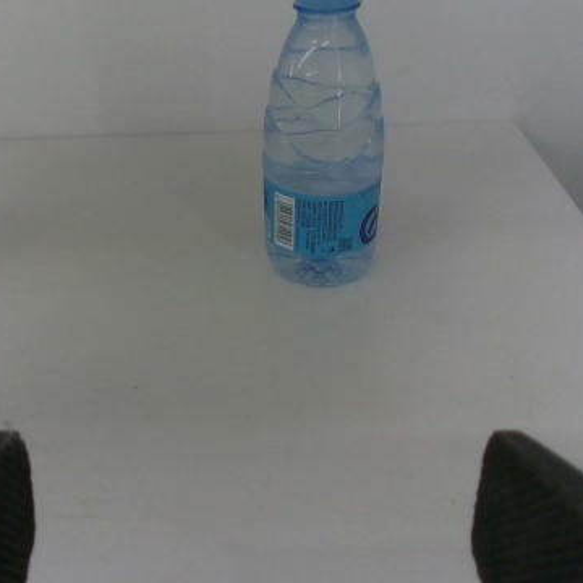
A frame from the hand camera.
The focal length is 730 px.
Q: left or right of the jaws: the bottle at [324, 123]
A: Right
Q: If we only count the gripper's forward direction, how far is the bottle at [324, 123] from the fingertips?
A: 271 millimetres
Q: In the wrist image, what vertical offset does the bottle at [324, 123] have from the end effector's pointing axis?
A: 22 millimetres up
